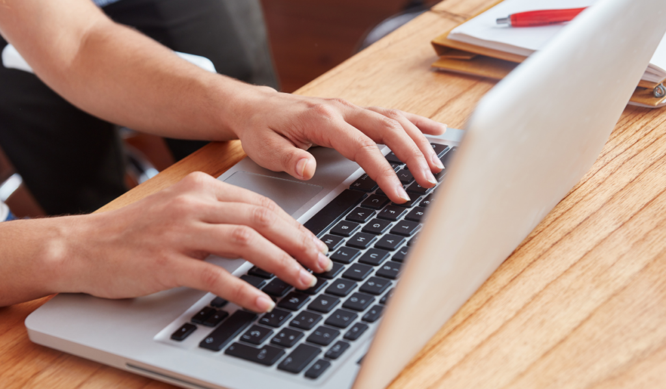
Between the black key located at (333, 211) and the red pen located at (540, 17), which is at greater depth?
The red pen is farther.
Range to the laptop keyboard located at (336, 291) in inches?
25.1 inches or so.
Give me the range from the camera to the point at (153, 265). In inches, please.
Somewhere near 25.7 inches.
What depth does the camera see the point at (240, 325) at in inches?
24.6 inches or so.
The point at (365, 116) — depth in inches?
About 31.5 inches from the camera.
